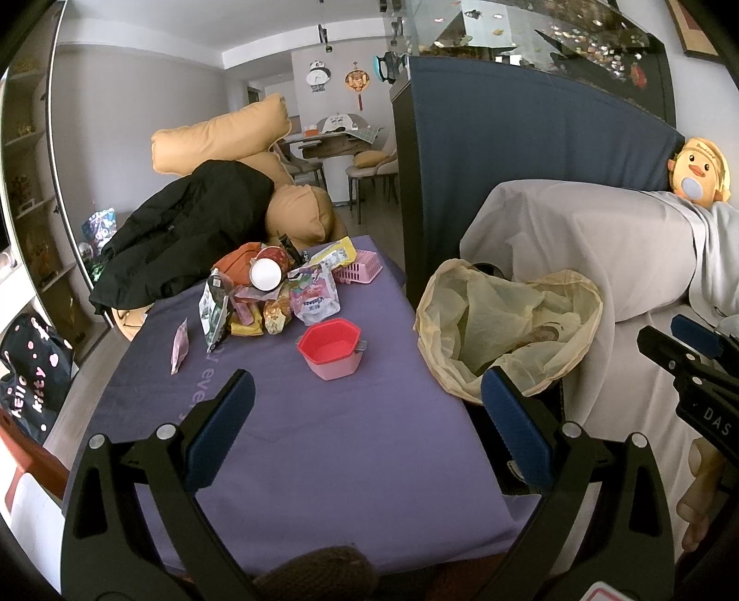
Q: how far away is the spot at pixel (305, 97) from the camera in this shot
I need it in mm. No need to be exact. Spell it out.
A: Three thousand five hundred nine millimetres.
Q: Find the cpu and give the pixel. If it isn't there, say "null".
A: null
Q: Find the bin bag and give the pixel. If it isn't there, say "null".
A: (508, 324)
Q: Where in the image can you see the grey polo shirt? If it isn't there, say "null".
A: null
